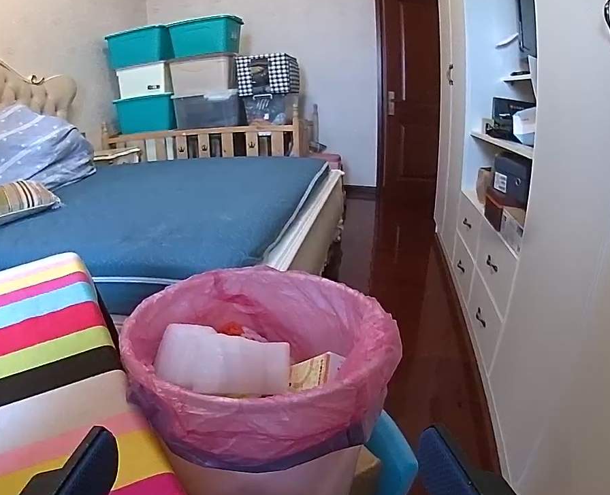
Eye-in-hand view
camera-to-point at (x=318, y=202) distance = 5.8 ft.
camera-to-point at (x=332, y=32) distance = 12.1 ft.
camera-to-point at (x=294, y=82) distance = 10.6 ft.
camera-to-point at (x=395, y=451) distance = 1.5 ft.
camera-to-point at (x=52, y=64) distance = 8.6 ft.
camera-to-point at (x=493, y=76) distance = 5.8 ft.
